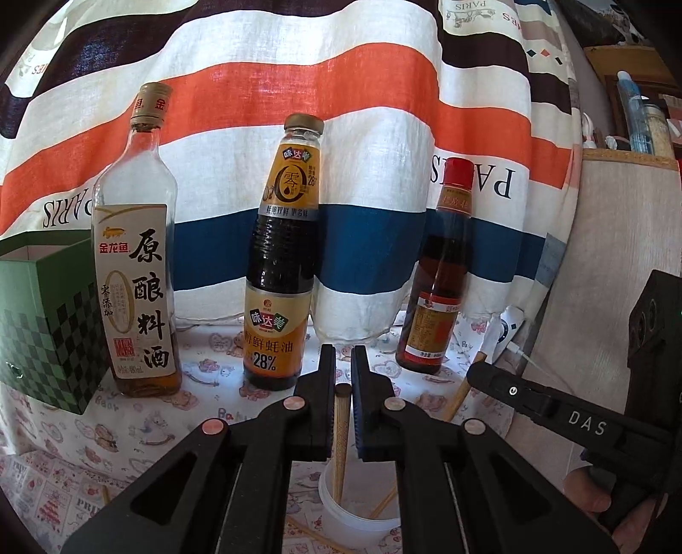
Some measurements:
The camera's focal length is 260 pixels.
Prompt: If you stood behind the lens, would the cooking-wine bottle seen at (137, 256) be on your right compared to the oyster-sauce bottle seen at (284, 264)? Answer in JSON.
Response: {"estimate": "no"}

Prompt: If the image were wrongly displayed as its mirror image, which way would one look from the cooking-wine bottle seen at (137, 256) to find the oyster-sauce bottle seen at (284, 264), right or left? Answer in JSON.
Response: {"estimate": "left"}

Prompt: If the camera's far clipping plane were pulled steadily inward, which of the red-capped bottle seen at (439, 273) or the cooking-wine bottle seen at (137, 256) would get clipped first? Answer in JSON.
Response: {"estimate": "the red-capped bottle"}

